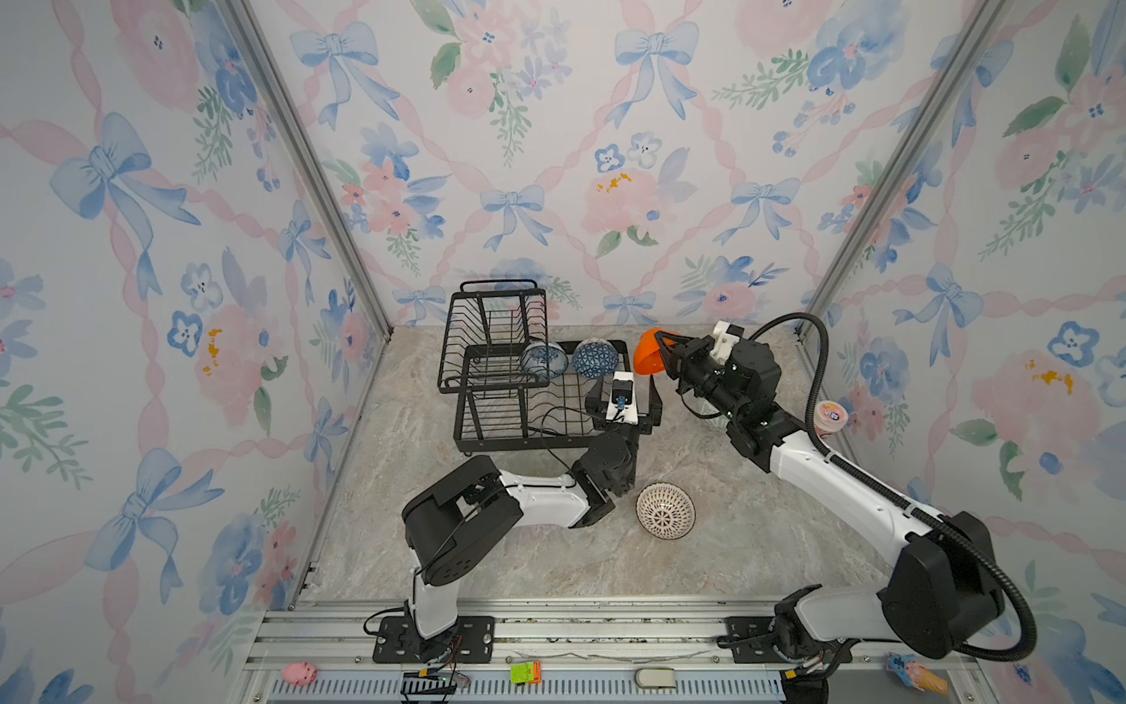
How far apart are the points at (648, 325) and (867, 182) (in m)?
0.583
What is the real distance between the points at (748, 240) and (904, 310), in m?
0.353
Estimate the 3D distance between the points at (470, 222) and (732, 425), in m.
0.736
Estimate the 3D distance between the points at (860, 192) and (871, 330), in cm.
30.6
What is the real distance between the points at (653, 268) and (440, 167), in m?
0.548
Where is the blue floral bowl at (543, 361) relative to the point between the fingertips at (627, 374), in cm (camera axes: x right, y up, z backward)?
-17.1, 3.5, -32.4
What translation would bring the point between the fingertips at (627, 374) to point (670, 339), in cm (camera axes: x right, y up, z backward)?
7.0, 6.1, 3.2
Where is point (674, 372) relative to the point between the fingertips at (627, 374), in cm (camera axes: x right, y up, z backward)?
6.8, 0.4, 7.6
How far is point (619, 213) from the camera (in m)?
1.000
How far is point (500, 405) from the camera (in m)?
1.065
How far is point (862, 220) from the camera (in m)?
0.974
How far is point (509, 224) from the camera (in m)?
1.017
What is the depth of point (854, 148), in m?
0.879
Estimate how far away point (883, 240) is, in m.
0.957
